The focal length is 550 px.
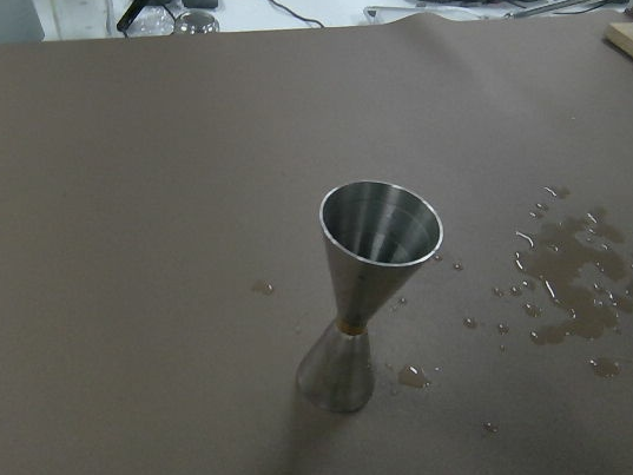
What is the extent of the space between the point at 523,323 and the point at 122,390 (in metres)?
0.231

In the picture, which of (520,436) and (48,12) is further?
(48,12)

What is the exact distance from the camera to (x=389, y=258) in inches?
9.20

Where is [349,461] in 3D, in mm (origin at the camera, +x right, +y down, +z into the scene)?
(16, 106, 256)

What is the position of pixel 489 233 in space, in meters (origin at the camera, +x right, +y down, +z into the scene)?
(0.122, -0.002, 0.386)

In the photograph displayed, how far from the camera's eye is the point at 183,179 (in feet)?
1.271

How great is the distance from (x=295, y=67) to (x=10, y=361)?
0.360m

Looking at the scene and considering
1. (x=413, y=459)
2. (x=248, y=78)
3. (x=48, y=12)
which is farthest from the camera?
(x=48, y=12)

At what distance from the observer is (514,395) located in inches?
11.56

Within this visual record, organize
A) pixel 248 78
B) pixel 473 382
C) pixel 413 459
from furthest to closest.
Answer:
pixel 248 78, pixel 473 382, pixel 413 459

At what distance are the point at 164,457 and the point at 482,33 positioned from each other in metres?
0.572

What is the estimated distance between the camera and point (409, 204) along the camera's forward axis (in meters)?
0.224

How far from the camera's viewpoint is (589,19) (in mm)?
709

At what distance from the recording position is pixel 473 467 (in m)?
0.262

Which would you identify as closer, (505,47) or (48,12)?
(48,12)

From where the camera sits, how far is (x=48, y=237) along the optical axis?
0.333 meters

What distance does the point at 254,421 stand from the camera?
0.265m

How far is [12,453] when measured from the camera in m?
0.239

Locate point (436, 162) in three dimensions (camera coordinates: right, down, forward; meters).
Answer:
(0.096, -0.060, 0.441)

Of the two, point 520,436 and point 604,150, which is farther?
point 604,150

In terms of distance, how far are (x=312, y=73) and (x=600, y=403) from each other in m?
0.366

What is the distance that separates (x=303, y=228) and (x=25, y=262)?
17.0 centimetres

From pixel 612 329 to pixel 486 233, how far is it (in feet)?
0.326
